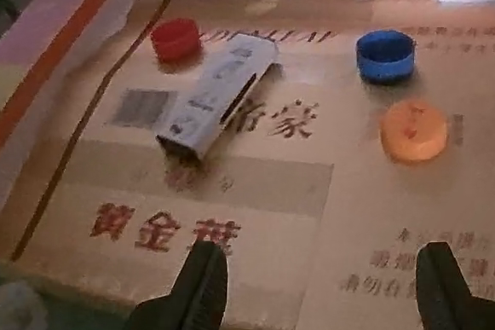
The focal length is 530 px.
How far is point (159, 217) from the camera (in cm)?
23.0
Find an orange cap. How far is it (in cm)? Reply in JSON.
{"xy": [415, 133], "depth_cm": 22.5}
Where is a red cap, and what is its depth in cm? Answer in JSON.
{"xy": [175, 41], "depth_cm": 29.9}
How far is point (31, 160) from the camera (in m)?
0.27
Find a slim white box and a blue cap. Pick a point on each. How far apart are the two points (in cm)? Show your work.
Slim white box: pixel (215, 108), depth ≈ 25.2 cm
Blue cap: pixel (385, 55), depth ≈ 26.4 cm
Offset across the image ≈ 8.8 cm
Depth offset = 26.4 − 25.2 = 1.2 cm
Straight-line distance = √(offset across the image² + depth offset²) = √(8.8² + 1.2²) = 8.9 cm
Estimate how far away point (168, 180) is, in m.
0.24
